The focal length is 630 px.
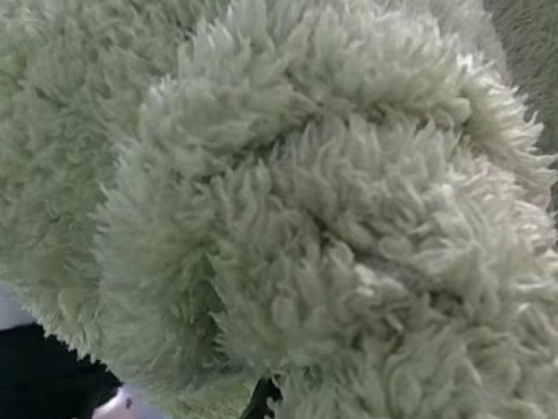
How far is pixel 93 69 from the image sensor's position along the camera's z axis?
0.236ft

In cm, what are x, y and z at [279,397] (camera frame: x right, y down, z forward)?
(0.0, 1.9, 6.1)

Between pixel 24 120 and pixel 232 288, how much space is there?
3.5 cm

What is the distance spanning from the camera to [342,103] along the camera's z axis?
2.30 inches

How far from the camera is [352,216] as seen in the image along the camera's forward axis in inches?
2.18

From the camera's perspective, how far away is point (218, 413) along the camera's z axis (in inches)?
3.34

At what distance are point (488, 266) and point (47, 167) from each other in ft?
0.169

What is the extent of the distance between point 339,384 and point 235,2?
0.128 feet

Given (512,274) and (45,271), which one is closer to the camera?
(512,274)

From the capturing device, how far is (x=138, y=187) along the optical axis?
6.5cm

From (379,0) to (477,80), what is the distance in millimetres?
12

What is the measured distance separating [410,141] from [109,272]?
0.035 meters

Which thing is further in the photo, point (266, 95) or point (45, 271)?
point (45, 271)

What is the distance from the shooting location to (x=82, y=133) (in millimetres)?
74

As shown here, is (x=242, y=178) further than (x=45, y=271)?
No

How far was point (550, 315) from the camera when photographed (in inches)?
2.18

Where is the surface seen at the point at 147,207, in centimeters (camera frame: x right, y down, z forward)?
(-1.3, 0.0, 6.4)

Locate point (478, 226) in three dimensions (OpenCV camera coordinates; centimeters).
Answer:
(1.8, 0.2, 5.6)

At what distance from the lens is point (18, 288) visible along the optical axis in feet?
0.282

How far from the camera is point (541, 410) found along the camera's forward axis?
5.3 centimetres
